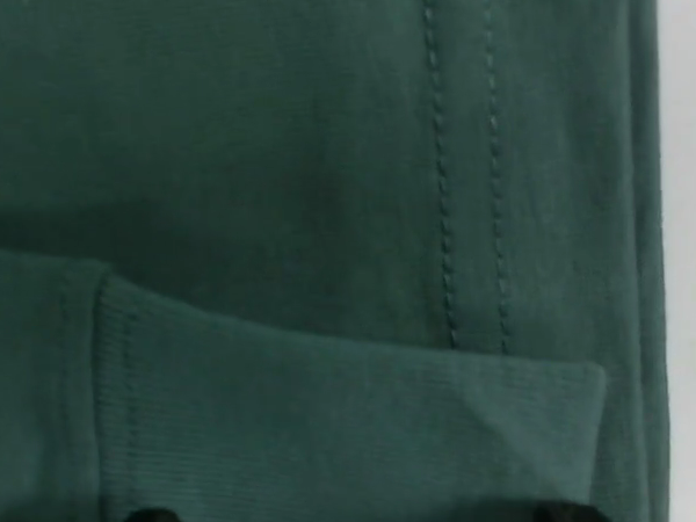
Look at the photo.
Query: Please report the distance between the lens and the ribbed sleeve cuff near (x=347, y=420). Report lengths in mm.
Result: 117mm.
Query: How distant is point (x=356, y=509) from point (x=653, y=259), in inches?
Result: 1.8in.
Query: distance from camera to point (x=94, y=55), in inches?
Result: 4.6in.
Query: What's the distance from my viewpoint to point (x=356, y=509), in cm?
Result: 11.7cm.
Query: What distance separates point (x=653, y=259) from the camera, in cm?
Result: 12.2cm.
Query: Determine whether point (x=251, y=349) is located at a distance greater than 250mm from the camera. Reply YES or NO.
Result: NO.
